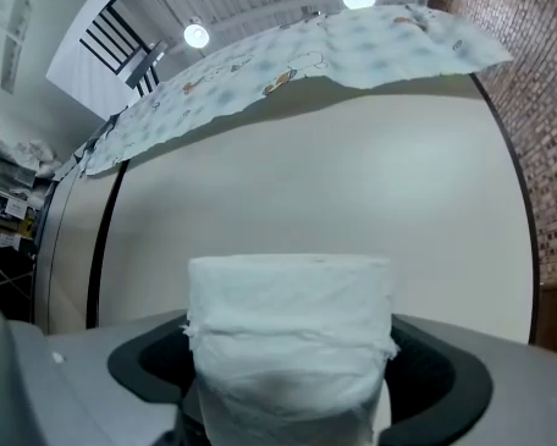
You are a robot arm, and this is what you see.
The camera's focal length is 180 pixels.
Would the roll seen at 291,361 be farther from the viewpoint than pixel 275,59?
Nope

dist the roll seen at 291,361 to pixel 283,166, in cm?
22.6 cm

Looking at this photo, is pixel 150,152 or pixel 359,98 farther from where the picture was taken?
Pixel 150,152

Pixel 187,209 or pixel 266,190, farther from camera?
Pixel 187,209

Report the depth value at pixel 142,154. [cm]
47.0 cm

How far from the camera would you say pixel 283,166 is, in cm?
24.3 cm

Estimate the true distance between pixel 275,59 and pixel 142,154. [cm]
45.2 cm

